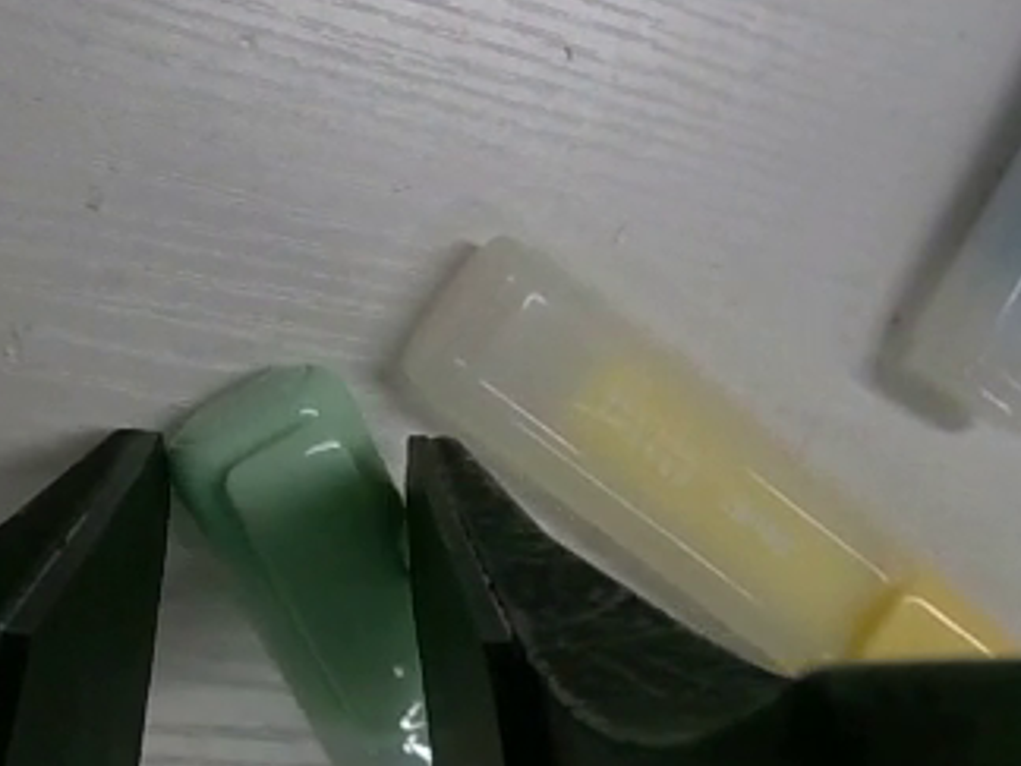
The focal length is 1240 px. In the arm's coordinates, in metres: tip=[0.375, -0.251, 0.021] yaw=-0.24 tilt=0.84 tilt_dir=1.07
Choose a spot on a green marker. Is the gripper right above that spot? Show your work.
Green marker: at (307, 528)
Spot straight below the gripper: (281, 457)
Offset right in the picture ≈ 0.002 m
Offset up in the picture ≈ -0.008 m
Picture right, in the arm's axes = (cos(yaw), sin(yaw)) = (cos(-0.24), sin(-0.24)) = (0.971, -0.238)
Picture up, in the arm's axes = (-sin(yaw), cos(yaw)) = (0.238, 0.971)
Move = offset right × picture right + offset up × picture up = 0.002 × (0.971, -0.238) + (-0.008) × (0.238, 0.971) = (0.000, -0.008) m
Goal = tip + move = (0.375, -0.251) + (0.000, -0.008) = (0.375, -0.259) m
Distance to move = √(0.000² + (-0.008)²) = 0.008 m
Lined up (within 0.02 m)? 0.008 < 0.02, so yes
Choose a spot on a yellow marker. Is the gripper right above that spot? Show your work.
Yellow marker: at (669, 480)
Spot straight below the gripper: (281, 457)
Offset right in the picture ≈ 0.051 m
Offset up in the picture ≈ -0.005 m
Picture right, in the arm's axes = (cos(yaw), sin(yaw)) = (cos(-0.24), sin(-0.24)) = (0.971, -0.238)
Picture up, in the arm's axes = (-sin(yaw), cos(yaw)) = (0.238, 0.971)
Move = offset right × picture right + offset up × picture up = 0.051 × (0.971, -0.238) + (-0.005) × (0.238, 0.971) = (0.048, -0.017) m
Goal = tip + move = (0.375, -0.251) + (0.048, -0.017) = (0.423, -0.268) m
Distance to move = √(0.048² + (-0.017)²) = 0.051 m
Lined up (within 0.02 m)? 0.051 ≥ 0.02, so no
